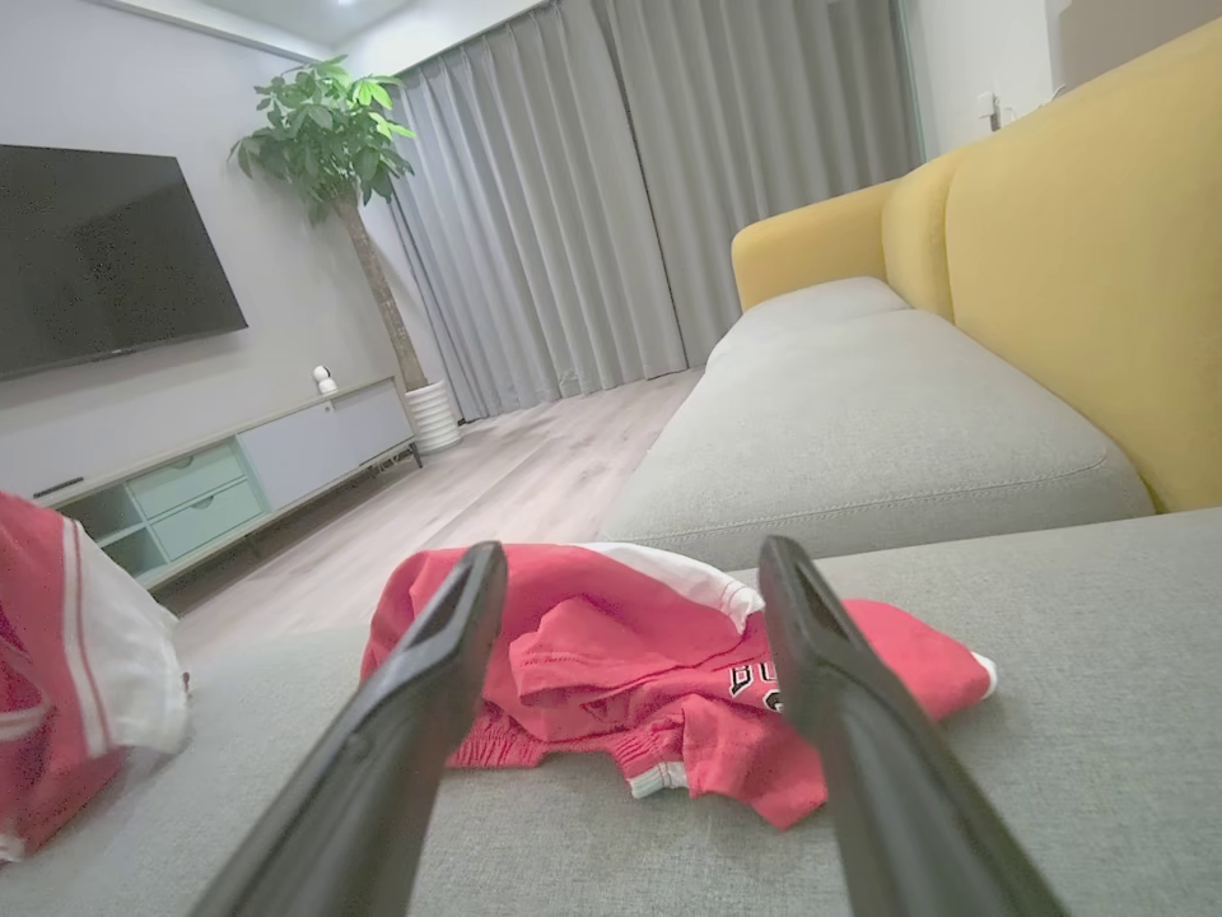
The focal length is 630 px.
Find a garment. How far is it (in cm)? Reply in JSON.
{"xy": [24, 662], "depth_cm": 37.8}
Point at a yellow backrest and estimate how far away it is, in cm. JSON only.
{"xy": [1211, 254], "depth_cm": 45.6}
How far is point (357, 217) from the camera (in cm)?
337.4
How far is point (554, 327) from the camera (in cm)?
404.9
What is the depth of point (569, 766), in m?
0.308
